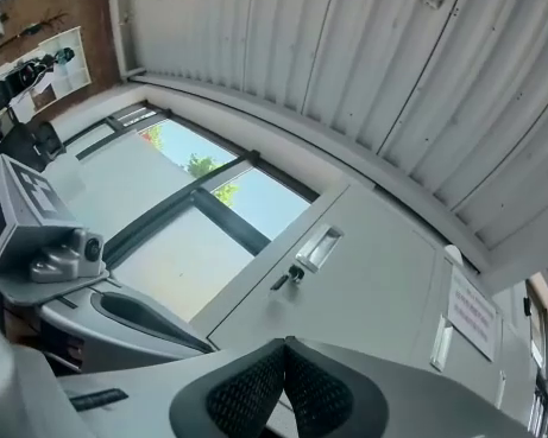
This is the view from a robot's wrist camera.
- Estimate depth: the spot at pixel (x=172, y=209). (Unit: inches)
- The depth is 46 in.
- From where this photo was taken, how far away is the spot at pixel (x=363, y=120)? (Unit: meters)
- I'd say 1.19 m.
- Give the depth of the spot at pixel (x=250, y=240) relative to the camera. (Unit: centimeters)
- It's about 106 cm away.
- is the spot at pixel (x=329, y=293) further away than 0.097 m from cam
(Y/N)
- Y
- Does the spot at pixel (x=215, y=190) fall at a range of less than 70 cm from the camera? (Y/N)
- N
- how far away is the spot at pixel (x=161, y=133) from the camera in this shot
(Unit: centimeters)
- Roughly 197 cm.
